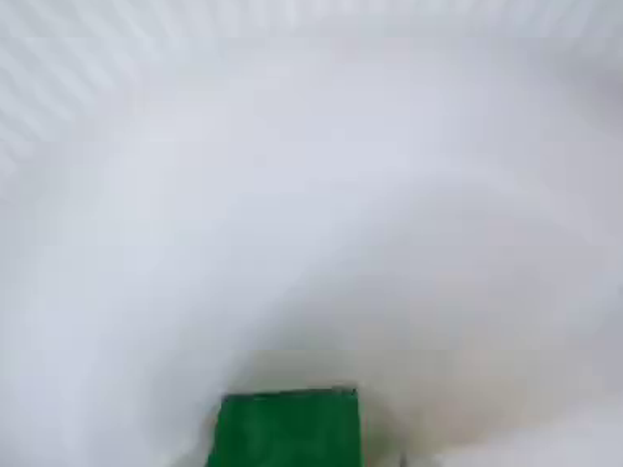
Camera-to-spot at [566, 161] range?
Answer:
8.2 cm
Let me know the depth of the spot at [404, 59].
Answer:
7.4 cm
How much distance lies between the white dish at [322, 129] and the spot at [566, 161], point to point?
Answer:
3.5 cm
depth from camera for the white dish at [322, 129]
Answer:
7.6 cm
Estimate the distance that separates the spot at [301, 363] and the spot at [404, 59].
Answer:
4.8 cm
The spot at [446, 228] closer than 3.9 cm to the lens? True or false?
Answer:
false
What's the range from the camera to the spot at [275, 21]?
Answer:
6.9 cm
